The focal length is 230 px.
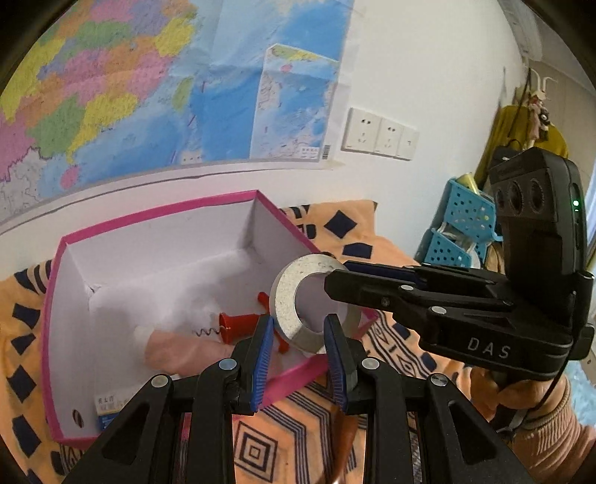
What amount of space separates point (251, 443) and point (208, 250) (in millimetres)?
272

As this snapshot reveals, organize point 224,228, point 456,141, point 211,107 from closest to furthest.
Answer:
point 211,107 → point 224,228 → point 456,141

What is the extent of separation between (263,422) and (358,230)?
41.6 cm

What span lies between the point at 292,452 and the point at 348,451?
56mm

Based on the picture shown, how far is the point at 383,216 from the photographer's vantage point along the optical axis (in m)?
0.599

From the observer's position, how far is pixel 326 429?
193 millimetres

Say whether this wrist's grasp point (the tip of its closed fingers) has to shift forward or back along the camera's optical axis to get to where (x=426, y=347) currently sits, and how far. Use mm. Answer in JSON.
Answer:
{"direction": "back", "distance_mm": 50}

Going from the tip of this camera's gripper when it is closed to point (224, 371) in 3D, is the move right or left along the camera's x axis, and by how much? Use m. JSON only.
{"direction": "left", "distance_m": 0.027}

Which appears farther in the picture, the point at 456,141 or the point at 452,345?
the point at 456,141

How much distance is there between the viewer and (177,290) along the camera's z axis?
0.285 m

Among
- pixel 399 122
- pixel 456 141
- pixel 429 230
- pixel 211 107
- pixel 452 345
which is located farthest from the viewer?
pixel 429 230

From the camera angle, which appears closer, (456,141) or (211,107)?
(211,107)

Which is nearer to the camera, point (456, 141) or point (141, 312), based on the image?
point (141, 312)

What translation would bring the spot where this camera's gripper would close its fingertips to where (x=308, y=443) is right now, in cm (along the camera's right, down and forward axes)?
(1.0, 14.9, 4.7)

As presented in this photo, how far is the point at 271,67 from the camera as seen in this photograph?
233 mm

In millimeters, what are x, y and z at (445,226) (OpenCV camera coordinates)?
(587, -144, 777)

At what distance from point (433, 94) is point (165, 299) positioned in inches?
28.51

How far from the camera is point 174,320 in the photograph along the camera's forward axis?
0.829 feet

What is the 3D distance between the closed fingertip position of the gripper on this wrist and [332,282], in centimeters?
3.0

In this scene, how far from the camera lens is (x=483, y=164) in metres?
0.779

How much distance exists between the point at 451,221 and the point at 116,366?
40.13 inches

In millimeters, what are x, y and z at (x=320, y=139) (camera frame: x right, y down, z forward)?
(37, -212, 355)

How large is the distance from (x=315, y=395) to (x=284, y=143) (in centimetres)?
35.4

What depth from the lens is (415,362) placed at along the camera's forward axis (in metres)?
0.266

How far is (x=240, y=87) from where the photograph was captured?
236mm

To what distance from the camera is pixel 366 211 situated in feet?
1.618

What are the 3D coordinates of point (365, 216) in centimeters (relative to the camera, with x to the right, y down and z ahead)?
(14.9, -10.2, 49.3)
